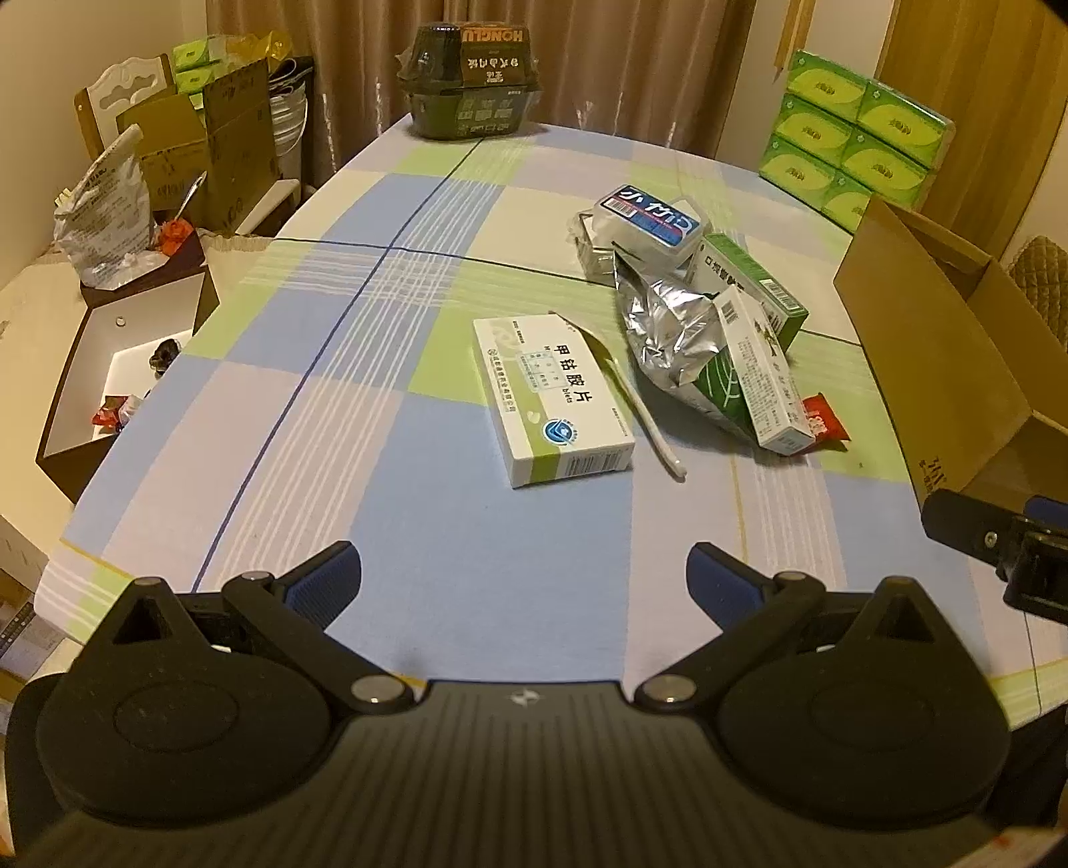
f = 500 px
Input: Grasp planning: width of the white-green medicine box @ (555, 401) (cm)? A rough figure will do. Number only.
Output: 7
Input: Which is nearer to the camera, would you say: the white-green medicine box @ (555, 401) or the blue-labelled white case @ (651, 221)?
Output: white-green medicine box
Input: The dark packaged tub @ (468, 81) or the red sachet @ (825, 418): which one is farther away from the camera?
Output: dark packaged tub
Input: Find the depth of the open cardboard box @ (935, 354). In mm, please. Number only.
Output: 294
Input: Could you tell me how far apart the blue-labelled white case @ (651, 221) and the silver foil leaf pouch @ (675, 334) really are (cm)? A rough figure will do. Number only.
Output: 12
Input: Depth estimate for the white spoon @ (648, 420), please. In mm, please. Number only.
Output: 315
